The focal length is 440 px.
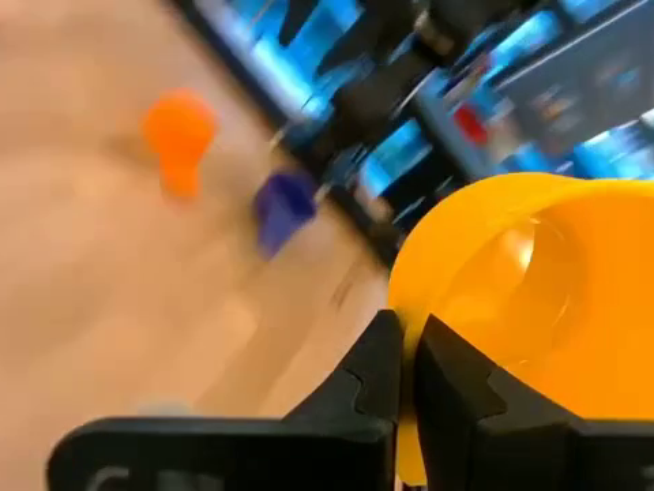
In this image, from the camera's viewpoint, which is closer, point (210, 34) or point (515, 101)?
point (210, 34)

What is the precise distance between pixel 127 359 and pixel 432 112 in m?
0.93

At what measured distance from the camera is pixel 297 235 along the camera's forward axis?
60.6 cm

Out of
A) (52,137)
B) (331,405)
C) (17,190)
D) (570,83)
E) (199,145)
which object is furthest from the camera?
(570,83)

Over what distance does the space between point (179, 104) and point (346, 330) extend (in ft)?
1.08

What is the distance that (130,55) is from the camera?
0.55 meters

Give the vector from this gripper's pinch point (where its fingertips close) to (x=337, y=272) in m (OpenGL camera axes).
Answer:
(-0.003, -0.018, -0.519)

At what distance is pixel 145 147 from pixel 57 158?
0.322 feet

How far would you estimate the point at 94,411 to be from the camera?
0.30 metres

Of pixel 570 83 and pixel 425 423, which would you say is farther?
pixel 570 83

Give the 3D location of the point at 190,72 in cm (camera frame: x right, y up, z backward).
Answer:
(-18.8, 23.8, -62.5)

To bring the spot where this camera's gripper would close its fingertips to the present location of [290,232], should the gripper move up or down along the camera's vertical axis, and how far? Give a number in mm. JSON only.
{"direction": "up", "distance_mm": 36}

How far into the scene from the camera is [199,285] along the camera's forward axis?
1.404 ft

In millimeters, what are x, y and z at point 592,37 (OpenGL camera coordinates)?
(523, 411, -831)

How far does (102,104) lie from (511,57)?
0.79 metres

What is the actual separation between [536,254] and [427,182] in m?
0.95

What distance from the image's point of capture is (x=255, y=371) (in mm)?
421

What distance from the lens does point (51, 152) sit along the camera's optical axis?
1.282 feet

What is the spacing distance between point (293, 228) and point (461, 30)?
29.7cm

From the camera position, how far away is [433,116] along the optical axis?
41.51 inches

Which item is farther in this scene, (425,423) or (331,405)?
(425,423)

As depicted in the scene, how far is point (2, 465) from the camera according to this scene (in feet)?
0.83

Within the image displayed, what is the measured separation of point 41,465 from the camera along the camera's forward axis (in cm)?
26.4

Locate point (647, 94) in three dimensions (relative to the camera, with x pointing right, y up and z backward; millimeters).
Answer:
(835, 393, -1082)

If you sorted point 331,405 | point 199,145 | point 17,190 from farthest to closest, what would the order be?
point 199,145 → point 17,190 → point 331,405

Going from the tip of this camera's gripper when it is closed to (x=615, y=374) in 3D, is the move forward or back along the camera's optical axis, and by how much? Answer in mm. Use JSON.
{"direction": "forward", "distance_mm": 19}

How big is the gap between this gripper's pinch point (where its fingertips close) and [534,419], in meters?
0.05
